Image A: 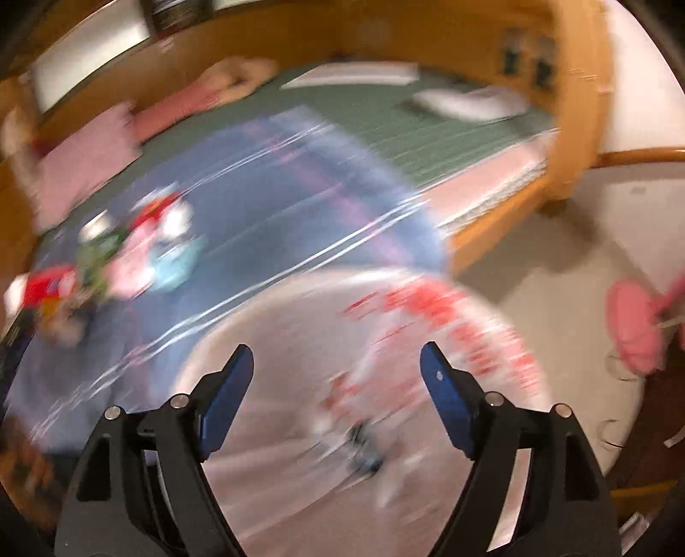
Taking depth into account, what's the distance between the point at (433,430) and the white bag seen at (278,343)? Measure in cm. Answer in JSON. {"estimate_cm": 20.6}
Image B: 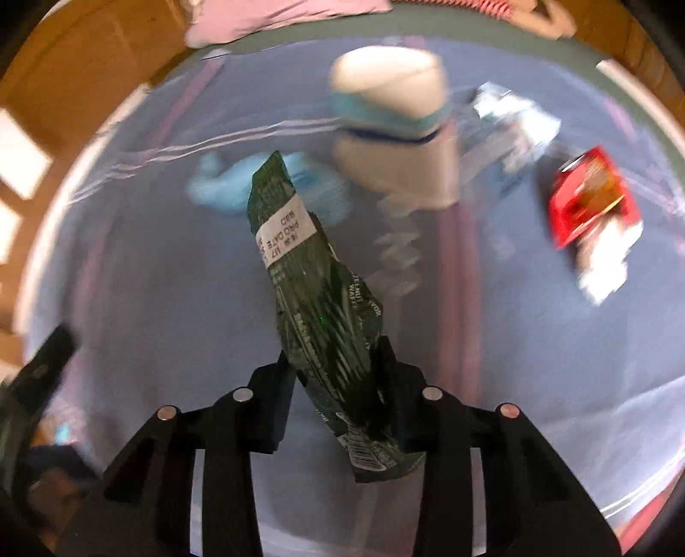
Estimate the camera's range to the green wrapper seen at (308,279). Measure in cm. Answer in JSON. {"estimate_cm": 8.1}
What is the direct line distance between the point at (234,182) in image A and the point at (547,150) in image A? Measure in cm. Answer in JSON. {"estimate_cm": 70.1}
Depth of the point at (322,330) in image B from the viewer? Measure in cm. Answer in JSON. {"estimate_cm": 8.0}
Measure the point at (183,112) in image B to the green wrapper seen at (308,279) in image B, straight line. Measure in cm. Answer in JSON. {"estimate_cm": 37.8}
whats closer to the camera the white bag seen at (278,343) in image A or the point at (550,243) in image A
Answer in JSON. {"estimate": "white bag seen at (278,343) in image A"}
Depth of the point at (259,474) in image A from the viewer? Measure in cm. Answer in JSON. {"estimate_cm": 20.2}
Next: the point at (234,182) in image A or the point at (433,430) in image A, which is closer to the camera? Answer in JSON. {"estimate": "point at (433,430) in image A"}
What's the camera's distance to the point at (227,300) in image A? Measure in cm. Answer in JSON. {"estimate_cm": 27.6}
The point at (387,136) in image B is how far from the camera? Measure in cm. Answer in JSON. {"estimate_cm": 12.0}
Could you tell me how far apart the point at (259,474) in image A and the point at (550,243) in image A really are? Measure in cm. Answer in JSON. {"estimate_cm": 103.8}
